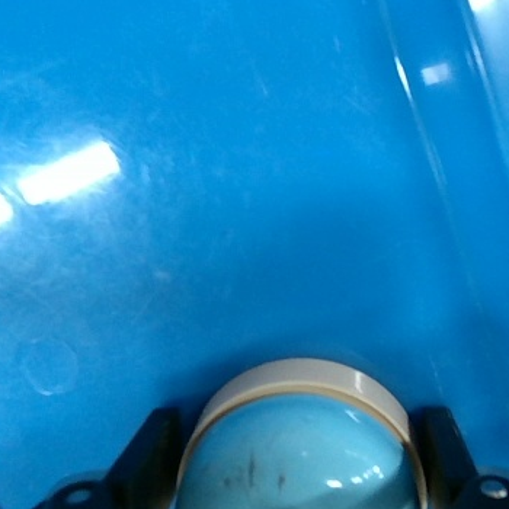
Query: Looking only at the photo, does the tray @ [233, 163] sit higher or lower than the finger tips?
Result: higher
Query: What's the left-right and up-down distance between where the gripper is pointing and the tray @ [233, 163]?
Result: 15 mm left, 77 mm up
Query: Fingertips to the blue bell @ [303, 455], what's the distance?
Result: about 53 mm
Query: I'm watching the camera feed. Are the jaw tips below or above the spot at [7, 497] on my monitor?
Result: above
